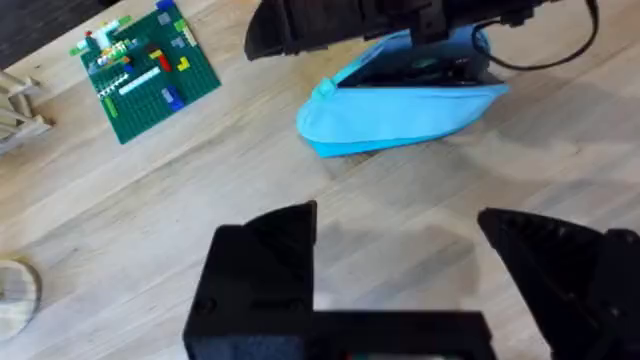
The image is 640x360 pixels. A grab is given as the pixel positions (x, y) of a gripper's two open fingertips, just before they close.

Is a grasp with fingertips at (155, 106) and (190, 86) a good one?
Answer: Yes

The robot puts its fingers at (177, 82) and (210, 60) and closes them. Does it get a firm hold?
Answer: No

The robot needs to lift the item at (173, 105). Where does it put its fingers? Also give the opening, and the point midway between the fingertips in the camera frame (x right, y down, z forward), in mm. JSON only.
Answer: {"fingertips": [[160, 107], [187, 91]], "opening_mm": 42, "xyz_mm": [-196, -116, 501]}

